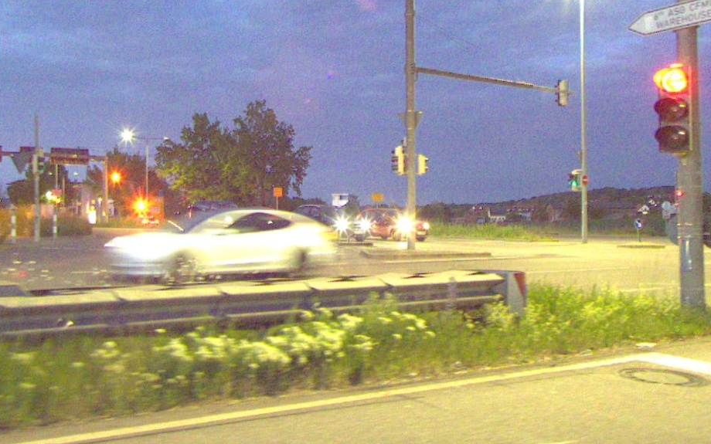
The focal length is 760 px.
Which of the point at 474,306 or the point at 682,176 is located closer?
the point at 474,306

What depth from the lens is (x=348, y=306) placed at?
7.55 metres

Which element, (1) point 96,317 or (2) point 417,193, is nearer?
(1) point 96,317

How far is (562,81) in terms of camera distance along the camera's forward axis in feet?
101

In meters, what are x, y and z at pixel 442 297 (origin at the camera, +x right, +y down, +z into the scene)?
(0.92, 0.80, 8.61)

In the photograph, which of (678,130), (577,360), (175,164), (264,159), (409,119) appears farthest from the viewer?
(175,164)

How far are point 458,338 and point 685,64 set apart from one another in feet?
18.5

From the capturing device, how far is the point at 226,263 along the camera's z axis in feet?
48.9

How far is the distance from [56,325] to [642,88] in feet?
29.7

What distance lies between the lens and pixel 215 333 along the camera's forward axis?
7751 mm

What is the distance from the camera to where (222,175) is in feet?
257

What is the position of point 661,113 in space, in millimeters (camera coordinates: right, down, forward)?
(4102, -1426, 11068)

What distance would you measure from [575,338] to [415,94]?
17026 millimetres

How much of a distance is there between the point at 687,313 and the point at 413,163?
49.1ft

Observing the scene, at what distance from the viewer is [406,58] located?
81.6ft

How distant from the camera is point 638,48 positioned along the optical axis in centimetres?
1163

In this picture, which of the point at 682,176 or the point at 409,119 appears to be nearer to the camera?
the point at 682,176

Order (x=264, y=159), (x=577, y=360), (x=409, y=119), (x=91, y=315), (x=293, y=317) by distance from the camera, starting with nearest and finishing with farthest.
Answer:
(x=91, y=315) → (x=293, y=317) → (x=577, y=360) → (x=409, y=119) → (x=264, y=159)

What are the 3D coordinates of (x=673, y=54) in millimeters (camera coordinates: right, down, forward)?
(4381, -2263, 11372)

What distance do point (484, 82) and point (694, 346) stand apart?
19113 millimetres

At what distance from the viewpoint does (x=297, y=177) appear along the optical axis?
236ft

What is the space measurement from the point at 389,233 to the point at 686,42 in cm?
2466

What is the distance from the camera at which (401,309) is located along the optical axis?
7657 millimetres
